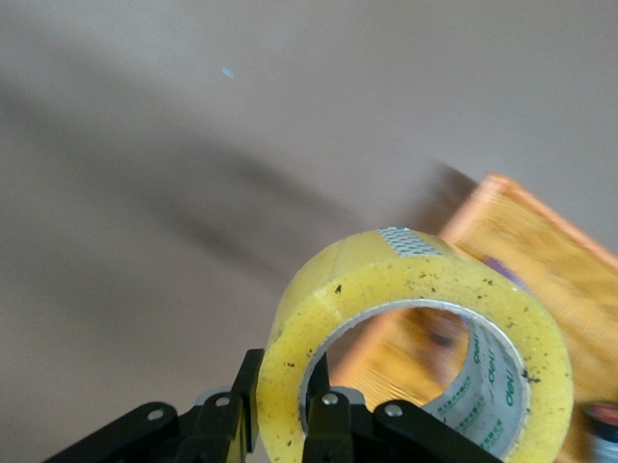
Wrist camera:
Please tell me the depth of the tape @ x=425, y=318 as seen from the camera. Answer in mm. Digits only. 392
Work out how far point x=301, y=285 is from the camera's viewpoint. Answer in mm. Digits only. 145
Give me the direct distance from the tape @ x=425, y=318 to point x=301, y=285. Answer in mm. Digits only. 285
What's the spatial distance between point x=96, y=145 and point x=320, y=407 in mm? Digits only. 433
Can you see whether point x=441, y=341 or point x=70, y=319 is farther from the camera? point x=70, y=319
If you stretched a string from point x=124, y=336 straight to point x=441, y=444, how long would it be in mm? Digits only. 464
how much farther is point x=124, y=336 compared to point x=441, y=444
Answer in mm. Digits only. 372
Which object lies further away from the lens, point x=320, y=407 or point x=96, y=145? point x=96, y=145
